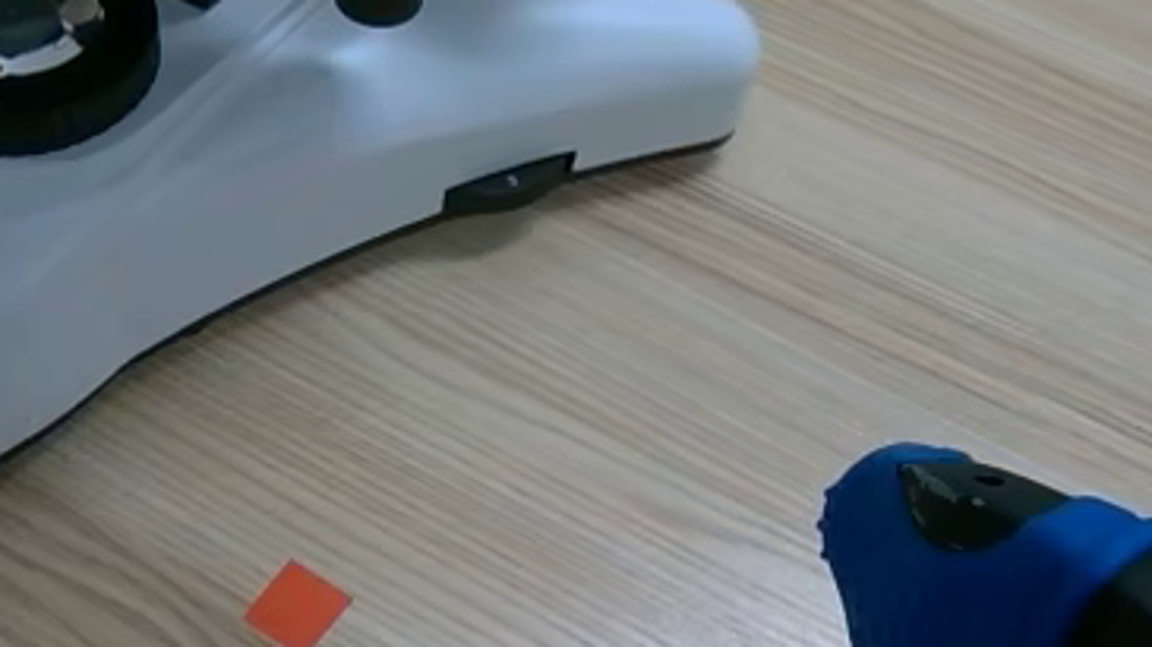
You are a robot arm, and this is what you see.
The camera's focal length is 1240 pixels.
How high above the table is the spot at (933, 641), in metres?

0.191m

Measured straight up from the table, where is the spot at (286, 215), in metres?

0.037m

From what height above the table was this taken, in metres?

0.279m

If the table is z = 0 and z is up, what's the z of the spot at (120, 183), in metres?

0.066m

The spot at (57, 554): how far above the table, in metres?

0.000m

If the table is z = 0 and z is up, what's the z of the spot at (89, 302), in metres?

0.045m

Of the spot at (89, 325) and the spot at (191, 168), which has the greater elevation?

the spot at (191, 168)

